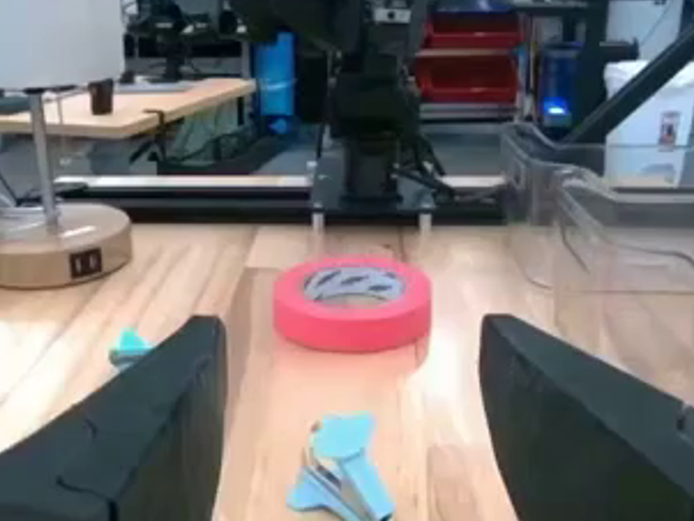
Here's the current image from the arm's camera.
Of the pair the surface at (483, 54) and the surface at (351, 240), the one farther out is the surface at (483, 54).
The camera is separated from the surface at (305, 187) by 33 inches.
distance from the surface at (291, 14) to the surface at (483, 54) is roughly 160 inches
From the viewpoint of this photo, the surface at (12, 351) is 20 inches away.
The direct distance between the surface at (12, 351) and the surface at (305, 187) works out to 16 inches.
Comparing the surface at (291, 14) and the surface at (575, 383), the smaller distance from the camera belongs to the surface at (575, 383).
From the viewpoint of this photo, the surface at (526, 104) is 168 inches away.
